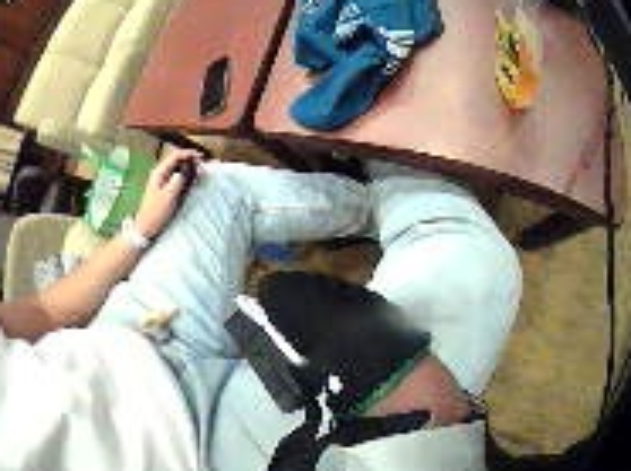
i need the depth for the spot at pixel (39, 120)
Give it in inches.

About 34.1 inches

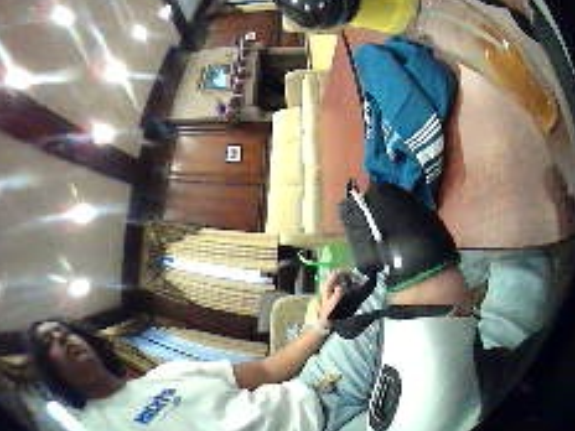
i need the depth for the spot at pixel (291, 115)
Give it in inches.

About 84.8 inches

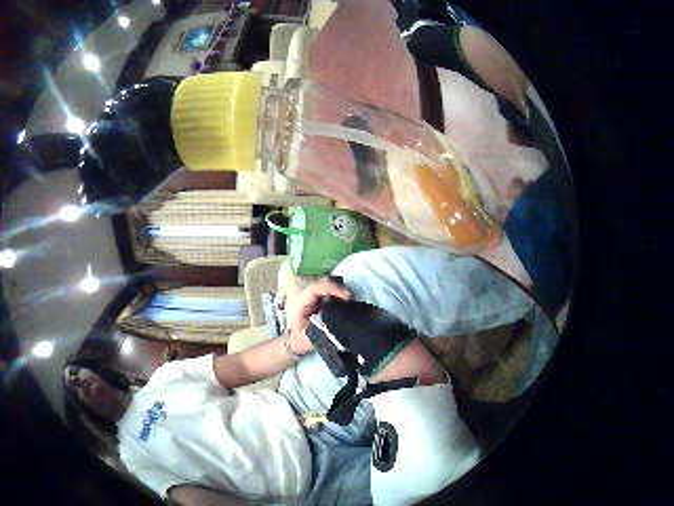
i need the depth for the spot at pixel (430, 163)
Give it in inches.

About 3.5 inches

